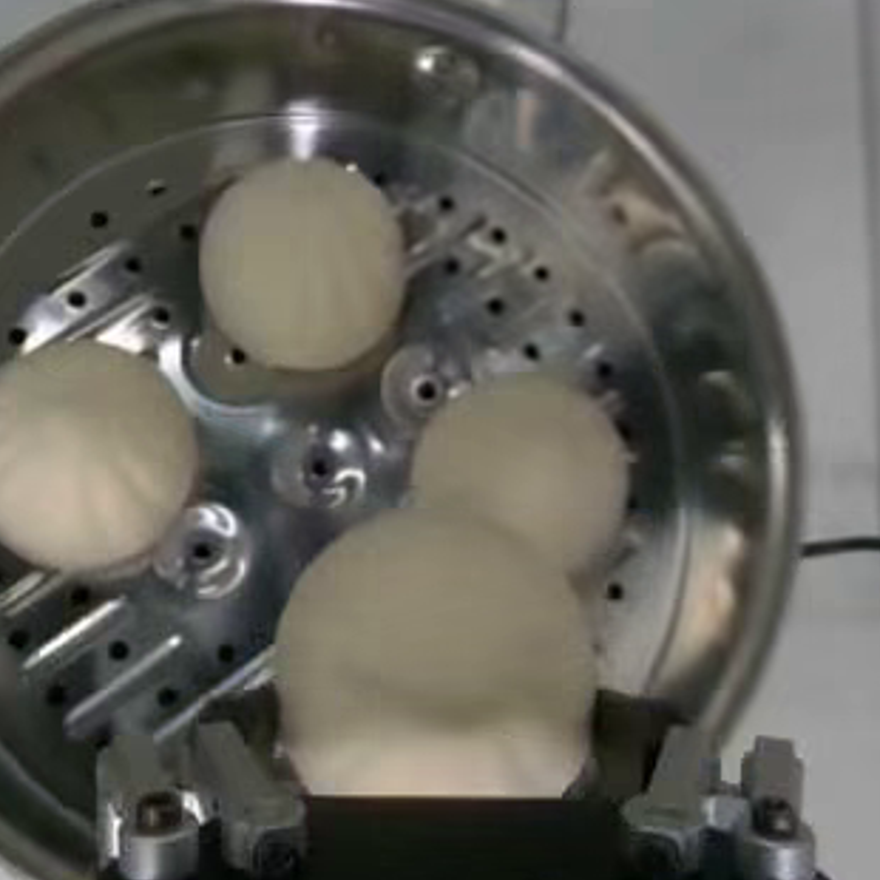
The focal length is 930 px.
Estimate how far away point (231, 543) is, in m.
0.331
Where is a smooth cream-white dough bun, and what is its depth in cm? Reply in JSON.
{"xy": [302, 268], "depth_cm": 31.3}
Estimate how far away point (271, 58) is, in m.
0.332
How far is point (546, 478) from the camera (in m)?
0.302
